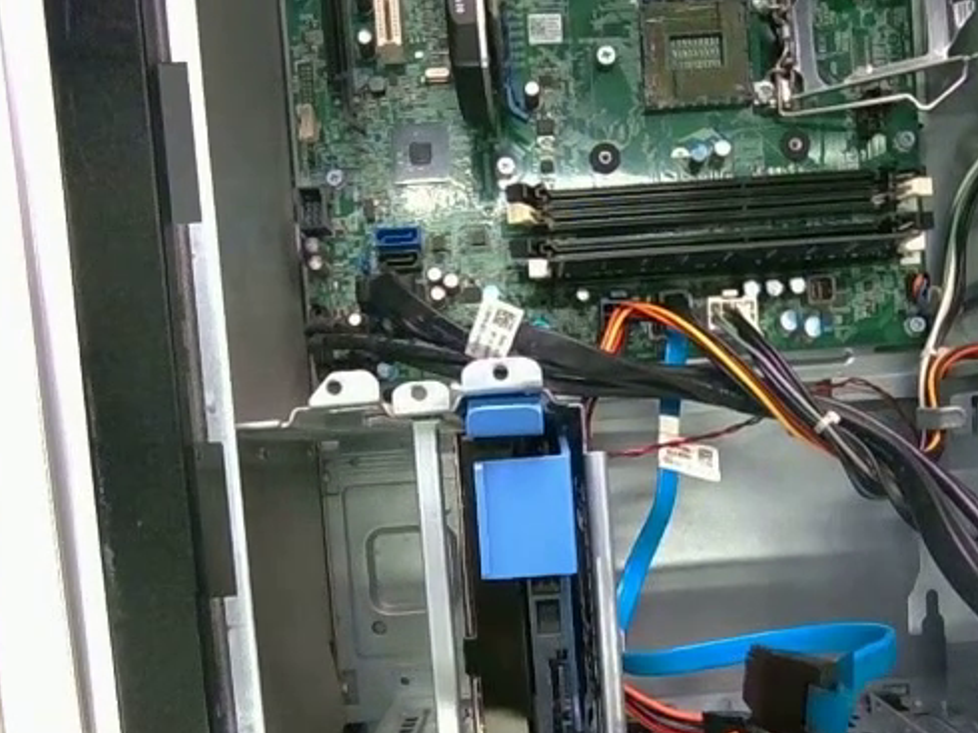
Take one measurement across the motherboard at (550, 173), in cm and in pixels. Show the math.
True span ≈ 24.0 cm
Opposite edges: (296, 173), (919, 173)
Span in the image = 919 − 296 = 623 px
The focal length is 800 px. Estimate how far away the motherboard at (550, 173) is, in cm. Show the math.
Depth = focal length × true span / span in the image = 800 × 24.0 / 623 = 30.8 cm
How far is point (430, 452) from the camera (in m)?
0.176
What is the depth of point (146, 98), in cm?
15.3
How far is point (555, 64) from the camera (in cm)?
30.7
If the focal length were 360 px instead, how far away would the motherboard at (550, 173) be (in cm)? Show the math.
Depth = focal length × true span / span in the image = 360 × 24.0 / 623 = 13.9 cm
